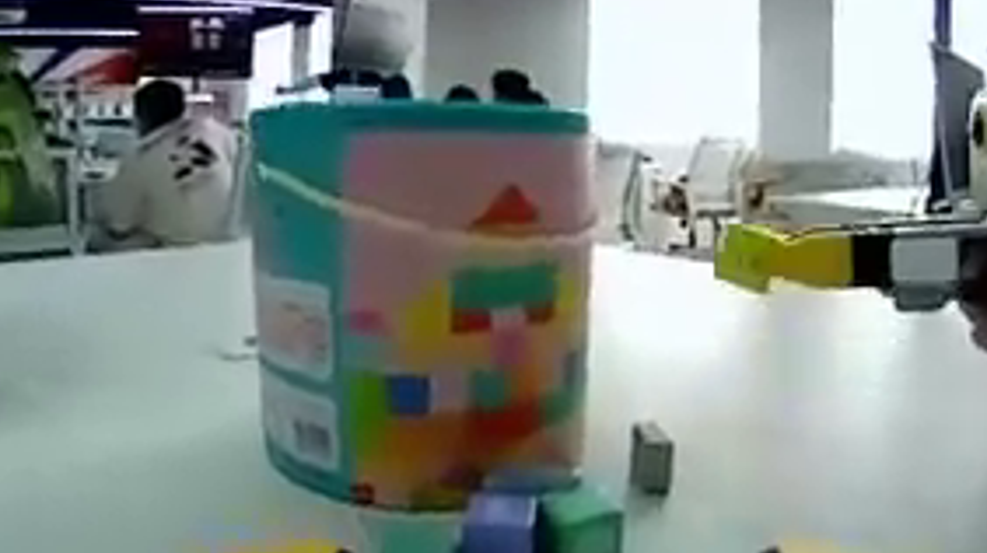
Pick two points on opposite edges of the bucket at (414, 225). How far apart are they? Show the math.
Physical size ≈ 17.1 cm
Edges: (257, 306), (586, 306)
Size in pixels = 586 − 257 = 329 px
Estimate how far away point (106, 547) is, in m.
0.280
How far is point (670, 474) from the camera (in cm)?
38.5
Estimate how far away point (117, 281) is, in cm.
83.6
